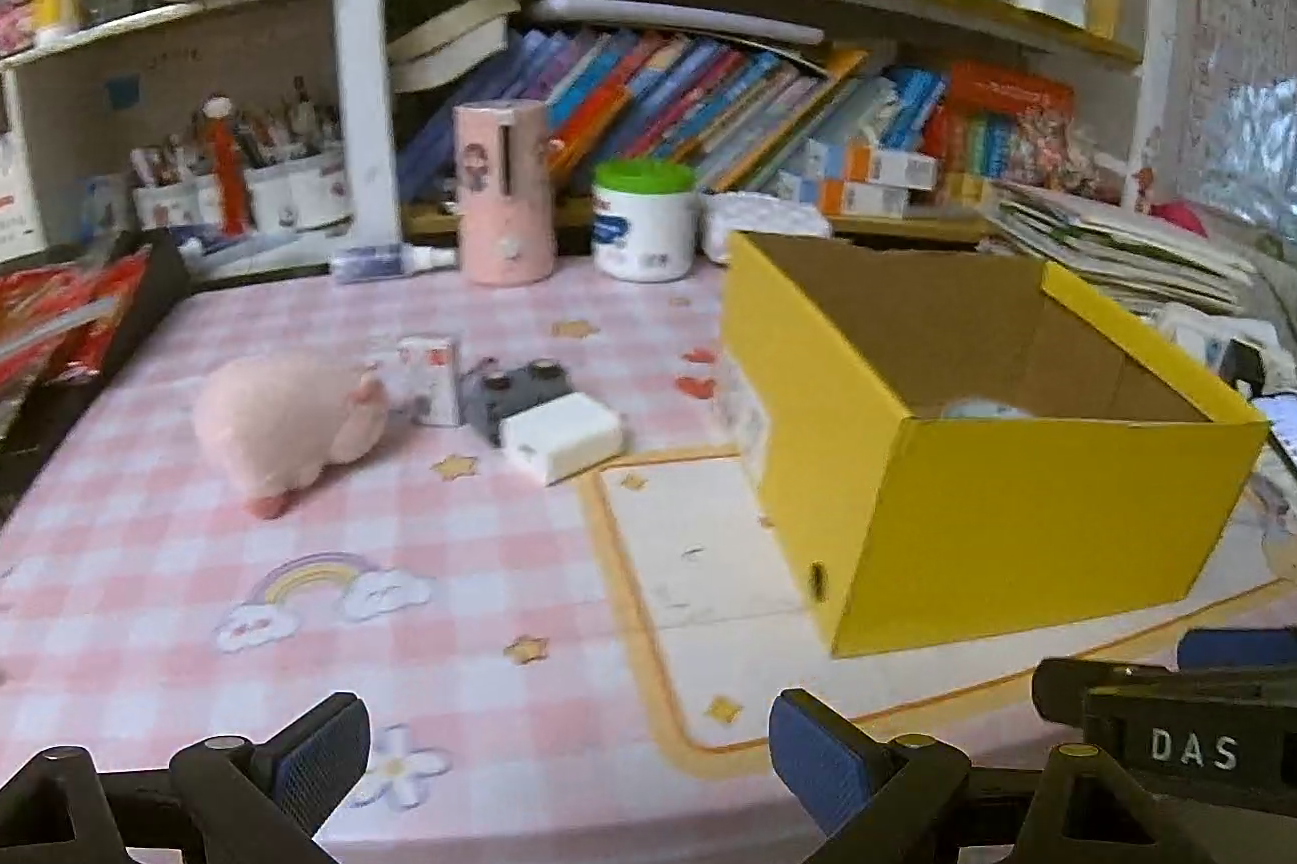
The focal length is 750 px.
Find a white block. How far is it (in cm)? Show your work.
Position in the image: (562, 436)
Edge pixels: (508, 461), (615, 413)
Size in the image = sqrt((615 - 508)^2 + (461 - 413)^2) = 117 px
Physical size: about 6.6 cm
Distance from the camera = focal length * physical size / size in the image = 750 * 6.6 / 117 = 42.3 cm
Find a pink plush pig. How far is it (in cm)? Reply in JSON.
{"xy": [285, 428], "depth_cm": 36.8}
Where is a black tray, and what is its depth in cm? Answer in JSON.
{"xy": [123, 336], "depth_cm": 55.5}
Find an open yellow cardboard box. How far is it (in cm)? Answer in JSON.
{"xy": [1040, 513], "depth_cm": 26.5}
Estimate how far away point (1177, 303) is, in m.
0.57
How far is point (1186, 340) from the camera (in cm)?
54.8
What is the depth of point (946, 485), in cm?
25.2
